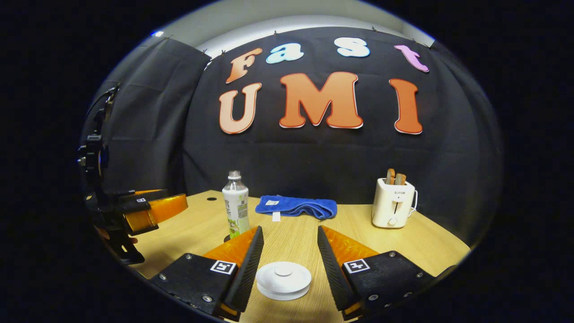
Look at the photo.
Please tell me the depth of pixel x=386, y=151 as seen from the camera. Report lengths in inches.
Approximately 18.5 in.
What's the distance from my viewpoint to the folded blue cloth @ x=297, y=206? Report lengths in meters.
Estimated at 0.495 m.
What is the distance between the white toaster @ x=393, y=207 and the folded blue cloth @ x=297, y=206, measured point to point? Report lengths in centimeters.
Estimated: 32.8 cm.
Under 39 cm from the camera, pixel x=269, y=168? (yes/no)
no
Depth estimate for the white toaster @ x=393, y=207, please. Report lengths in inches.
Depth: 12.4 in.
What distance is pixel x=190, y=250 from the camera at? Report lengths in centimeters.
23.7 cm.
